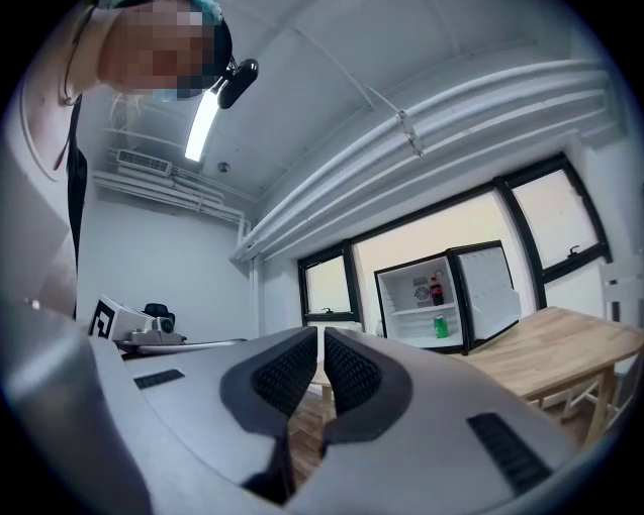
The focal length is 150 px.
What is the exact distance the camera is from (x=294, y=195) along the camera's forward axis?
4.182 feet

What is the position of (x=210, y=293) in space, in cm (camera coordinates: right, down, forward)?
(-170.8, 55.9, 202.2)

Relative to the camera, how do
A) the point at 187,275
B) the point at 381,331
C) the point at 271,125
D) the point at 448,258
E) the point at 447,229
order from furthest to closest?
the point at 187,275, the point at 271,125, the point at 447,229, the point at 381,331, the point at 448,258

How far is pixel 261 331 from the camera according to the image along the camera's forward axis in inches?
87.95

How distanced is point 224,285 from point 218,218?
122.8cm

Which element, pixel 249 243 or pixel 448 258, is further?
pixel 249 243

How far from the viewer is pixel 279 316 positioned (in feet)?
6.899

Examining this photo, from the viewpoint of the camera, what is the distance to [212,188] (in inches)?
88.52

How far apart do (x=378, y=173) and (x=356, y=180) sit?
18.7cm

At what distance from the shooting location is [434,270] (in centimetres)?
78.6

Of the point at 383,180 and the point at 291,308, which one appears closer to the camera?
the point at 383,180

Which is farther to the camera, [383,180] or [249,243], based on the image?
[249,243]

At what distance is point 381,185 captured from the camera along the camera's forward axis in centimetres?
127.4

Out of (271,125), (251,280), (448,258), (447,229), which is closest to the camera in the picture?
(448,258)

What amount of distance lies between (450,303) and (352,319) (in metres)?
1.069

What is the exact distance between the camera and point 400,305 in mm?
895

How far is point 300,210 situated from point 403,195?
981mm

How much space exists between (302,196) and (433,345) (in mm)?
1383

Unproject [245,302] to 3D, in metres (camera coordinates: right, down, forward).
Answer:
(-1.311, 0.773, 2.403)

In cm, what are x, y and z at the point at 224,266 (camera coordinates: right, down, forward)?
(-164.4, 15.2, 233.8)

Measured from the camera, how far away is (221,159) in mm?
1919

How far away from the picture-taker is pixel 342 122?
5.378 ft

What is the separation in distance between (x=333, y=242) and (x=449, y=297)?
1371 millimetres
